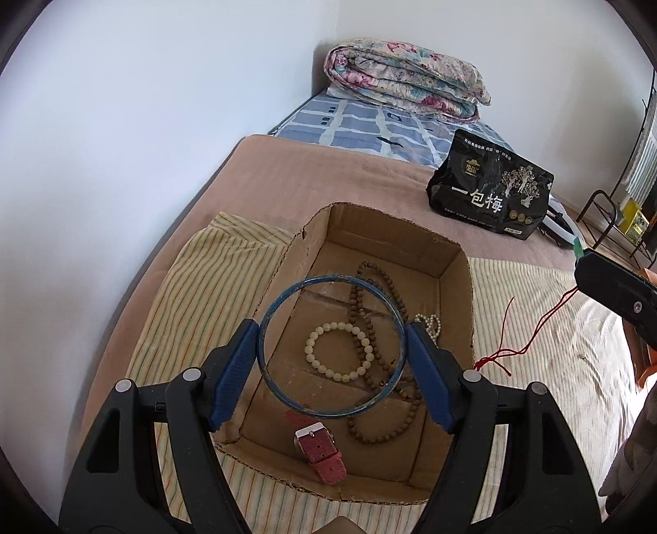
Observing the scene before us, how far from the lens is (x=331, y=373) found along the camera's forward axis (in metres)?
0.210

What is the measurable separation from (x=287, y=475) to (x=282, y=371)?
101mm

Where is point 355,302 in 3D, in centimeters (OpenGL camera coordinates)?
(2.6, -4.5, -25.7)

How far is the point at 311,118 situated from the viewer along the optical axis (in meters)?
0.710

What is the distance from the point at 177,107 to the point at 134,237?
0.185 metres

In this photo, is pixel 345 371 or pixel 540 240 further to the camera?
pixel 540 240

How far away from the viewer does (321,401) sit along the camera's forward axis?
19.2 cm

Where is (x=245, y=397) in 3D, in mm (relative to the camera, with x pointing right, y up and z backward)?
(-69, -114, -179)

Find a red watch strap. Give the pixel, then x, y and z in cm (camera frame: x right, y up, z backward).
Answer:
[322,449], at (-0.4, -11.7, -12.4)

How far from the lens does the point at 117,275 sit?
0.228 meters

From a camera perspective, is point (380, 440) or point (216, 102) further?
point (216, 102)

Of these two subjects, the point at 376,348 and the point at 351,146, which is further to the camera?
the point at 351,146

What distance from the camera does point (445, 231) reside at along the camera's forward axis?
0.376 metres

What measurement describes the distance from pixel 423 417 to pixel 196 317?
24.2 centimetres

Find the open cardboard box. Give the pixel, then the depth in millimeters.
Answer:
[456,296], 243 millimeters

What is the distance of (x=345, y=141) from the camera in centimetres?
58.4

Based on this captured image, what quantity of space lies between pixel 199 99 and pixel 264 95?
0.271 m

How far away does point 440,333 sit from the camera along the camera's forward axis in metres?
0.242

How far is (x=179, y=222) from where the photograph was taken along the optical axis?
348 millimetres

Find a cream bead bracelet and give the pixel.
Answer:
(337, 351)
